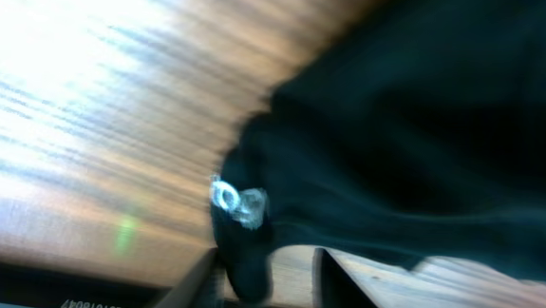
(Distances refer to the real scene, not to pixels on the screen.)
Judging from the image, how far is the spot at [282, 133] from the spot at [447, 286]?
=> Roughly 19.7 centimetres.
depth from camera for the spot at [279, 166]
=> Approximately 11.9 centimetres.
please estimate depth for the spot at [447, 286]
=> Close to 22.2 centimetres.
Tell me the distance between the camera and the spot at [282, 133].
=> About 10.8 centimetres from the camera.
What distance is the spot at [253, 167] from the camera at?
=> Somewhere near 12.2 centimetres.
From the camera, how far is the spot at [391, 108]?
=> 9.9 centimetres.
